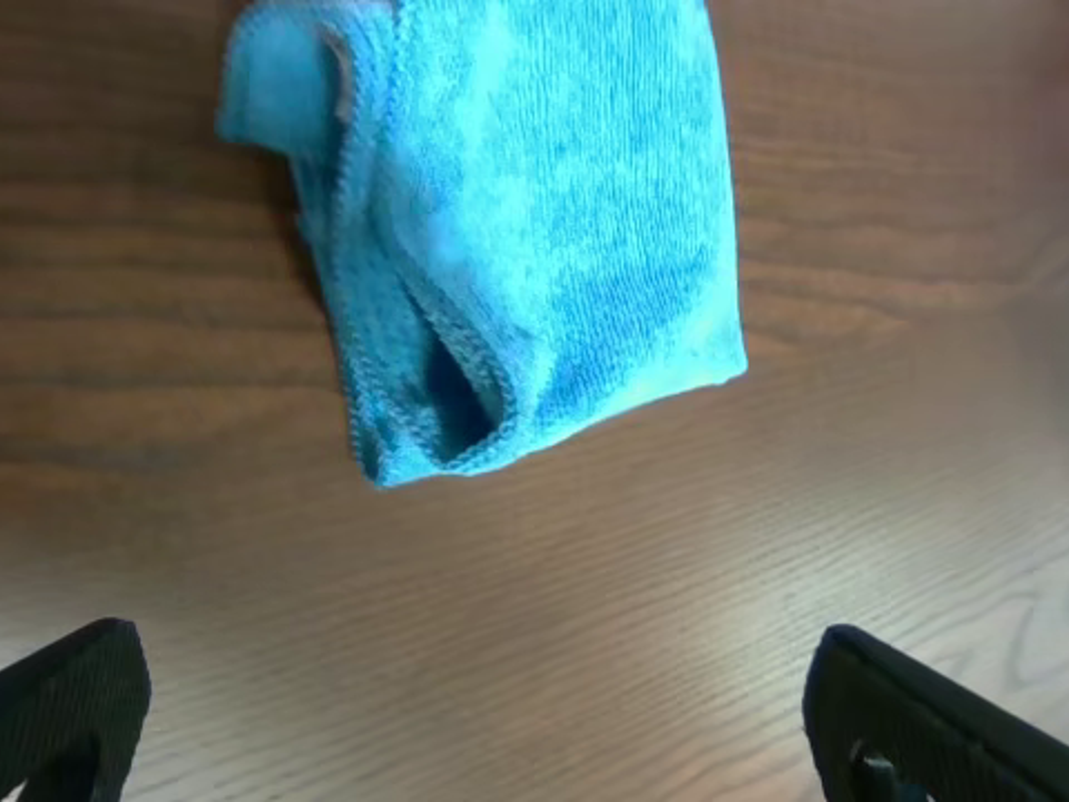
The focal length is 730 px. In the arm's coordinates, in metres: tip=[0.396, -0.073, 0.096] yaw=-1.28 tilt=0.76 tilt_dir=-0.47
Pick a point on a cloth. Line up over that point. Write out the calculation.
Cloth: pixel (495, 130)
Going straight down, the gripper lands at: (238, 554)
Offset right in the image ≈ 0.053 m
Offset up in the image ≈ 0.110 m
Image right, in the arm's axes = (cos(yaw), sin(yaw)) = (cos(-1.28), sin(-1.28)) = (0.287, -0.958)
Image up, in the arm's axes = (-sin(yaw), cos(yaw)) = (0.958, 0.287)
Move = offset right * image right + offset up * image up = 0.053 * (0.287, -0.958) + 0.110 * (0.958, 0.287) = (0.121, -0.019) m
Goal = tip + move = (0.396, -0.073) + (0.121, -0.019) = (0.517, -0.092) m
Distance to move = sqrt(0.121^2 + (-0.019)^2) = 0.122 m
Lined up already (within 0.02 m)? 0.122 >= 0.02, so no
